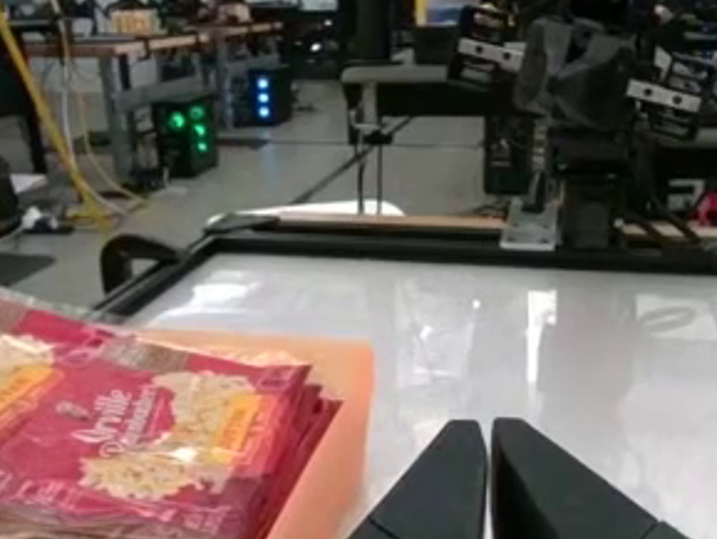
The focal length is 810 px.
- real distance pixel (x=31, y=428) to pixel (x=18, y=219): 4.19 m
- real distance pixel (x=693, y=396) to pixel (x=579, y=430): 0.09 m
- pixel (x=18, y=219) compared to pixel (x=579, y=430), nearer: Pixel (x=579, y=430)
